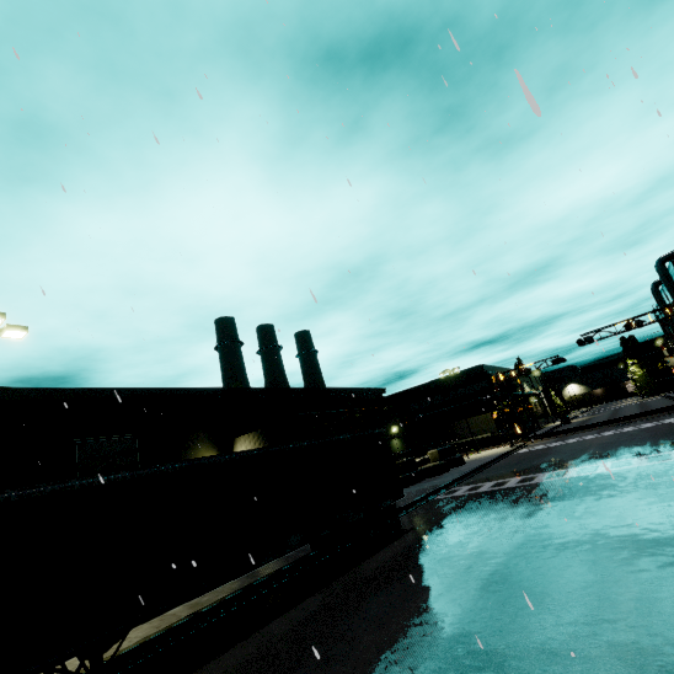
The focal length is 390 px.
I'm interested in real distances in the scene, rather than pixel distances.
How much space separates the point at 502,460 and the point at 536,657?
30.9m

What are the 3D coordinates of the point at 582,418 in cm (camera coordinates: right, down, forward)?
(4352, 1474, 7253)

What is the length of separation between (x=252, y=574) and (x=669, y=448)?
66.6ft

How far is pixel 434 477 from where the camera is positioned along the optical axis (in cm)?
3075

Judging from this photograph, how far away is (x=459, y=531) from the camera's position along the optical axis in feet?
44.7

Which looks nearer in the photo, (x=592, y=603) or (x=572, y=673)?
(x=572, y=673)

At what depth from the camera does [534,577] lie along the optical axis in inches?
330

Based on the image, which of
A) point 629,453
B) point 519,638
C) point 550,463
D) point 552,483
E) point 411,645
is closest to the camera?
point 519,638

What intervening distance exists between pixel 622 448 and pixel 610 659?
74.9ft

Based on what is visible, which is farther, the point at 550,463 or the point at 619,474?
the point at 550,463

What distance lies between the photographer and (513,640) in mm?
6222

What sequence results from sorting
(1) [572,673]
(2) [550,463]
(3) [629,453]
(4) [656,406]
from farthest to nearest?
(4) [656,406], (2) [550,463], (3) [629,453], (1) [572,673]

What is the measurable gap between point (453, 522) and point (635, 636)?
1015cm

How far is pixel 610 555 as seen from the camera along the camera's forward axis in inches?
340

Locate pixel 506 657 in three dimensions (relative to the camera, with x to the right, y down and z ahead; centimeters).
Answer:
(242, 464, 582)

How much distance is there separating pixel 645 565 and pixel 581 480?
10801 millimetres

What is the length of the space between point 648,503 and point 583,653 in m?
8.28

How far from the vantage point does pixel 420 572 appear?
10400 millimetres

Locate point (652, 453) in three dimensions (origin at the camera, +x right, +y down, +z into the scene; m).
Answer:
(15.11, 5.63, 19.74)

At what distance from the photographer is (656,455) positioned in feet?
61.9

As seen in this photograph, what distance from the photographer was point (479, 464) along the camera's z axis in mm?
32751

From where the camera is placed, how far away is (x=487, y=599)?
786 centimetres

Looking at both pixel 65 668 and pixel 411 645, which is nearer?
pixel 411 645
